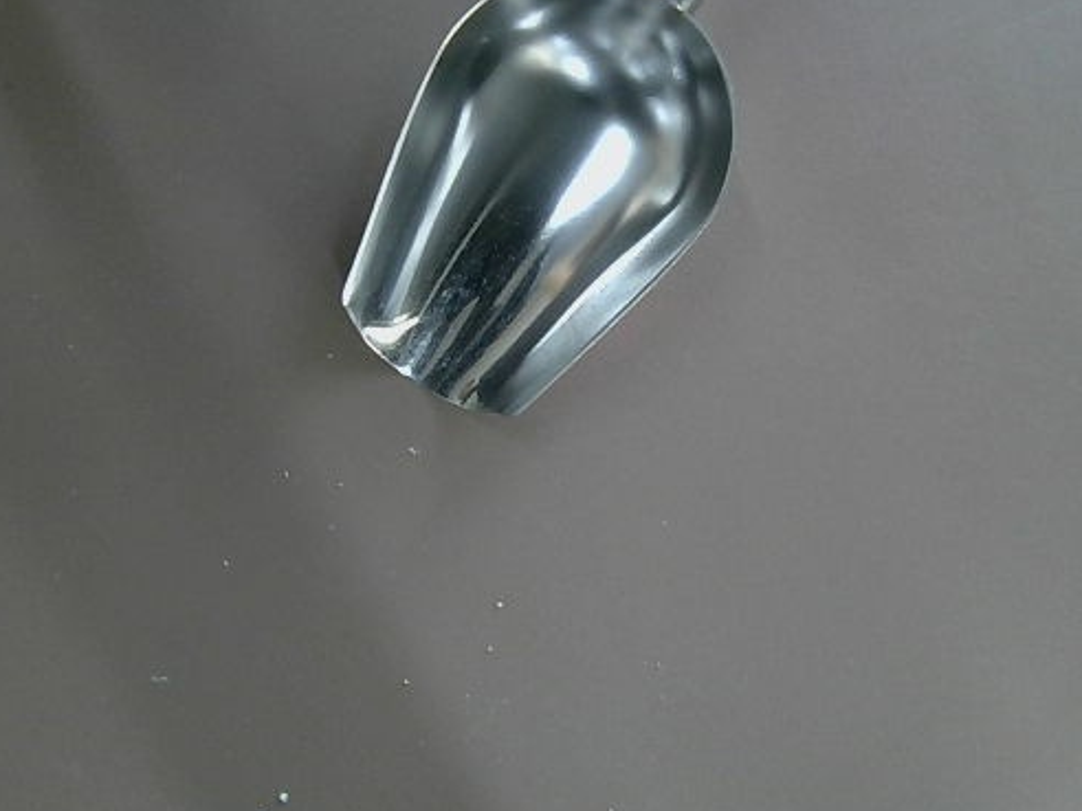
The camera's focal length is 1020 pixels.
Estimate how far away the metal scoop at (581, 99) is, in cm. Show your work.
Physical size: about 9.3 cm
Opposite edges: (442, 43), (730, 159)
Size in pixels = sqrt((730 - 442)^2 + (159 - 43)^2) = 310 px
Depth = focal length * physical size / size in pixels = 1020 * 9.3 / 310 = 30.6 cm
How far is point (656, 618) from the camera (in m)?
0.361
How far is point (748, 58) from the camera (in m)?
0.348
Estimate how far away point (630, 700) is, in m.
0.363
